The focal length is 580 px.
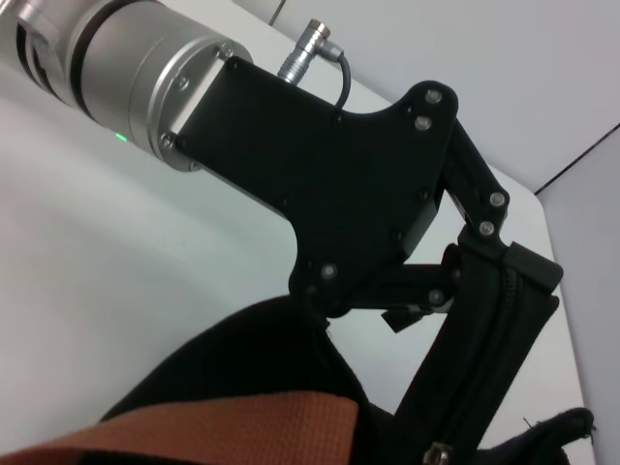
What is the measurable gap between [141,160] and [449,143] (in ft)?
0.995

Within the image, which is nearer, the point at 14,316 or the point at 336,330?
the point at 14,316

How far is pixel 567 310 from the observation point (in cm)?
64.6

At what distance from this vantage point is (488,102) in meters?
0.691

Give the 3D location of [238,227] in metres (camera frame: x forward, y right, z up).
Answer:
(0.448, -0.059, 0.005)

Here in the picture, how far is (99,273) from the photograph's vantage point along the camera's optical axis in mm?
363

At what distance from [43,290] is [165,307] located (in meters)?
0.071

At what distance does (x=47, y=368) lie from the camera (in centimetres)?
31.4

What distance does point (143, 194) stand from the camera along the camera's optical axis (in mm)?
418

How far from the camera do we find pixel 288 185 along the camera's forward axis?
0.197 m

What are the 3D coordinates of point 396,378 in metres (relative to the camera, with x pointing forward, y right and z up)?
(0.444, 0.061, -0.109)

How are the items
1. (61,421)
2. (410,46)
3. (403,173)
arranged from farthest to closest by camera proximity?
(410,46), (61,421), (403,173)

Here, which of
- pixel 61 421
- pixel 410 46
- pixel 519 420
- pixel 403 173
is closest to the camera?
pixel 403 173

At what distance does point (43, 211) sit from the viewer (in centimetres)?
36.7

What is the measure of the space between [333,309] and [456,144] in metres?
0.066

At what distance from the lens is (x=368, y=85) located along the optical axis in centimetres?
70.3

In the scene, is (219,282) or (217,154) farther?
(219,282)

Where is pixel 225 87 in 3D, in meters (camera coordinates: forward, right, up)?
(0.209, -0.032, 0.052)

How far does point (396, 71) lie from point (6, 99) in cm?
42.5

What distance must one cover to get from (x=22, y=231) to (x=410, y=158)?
0.265 meters

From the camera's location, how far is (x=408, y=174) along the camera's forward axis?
185 millimetres

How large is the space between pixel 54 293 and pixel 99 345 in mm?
40

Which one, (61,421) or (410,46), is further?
(410,46)
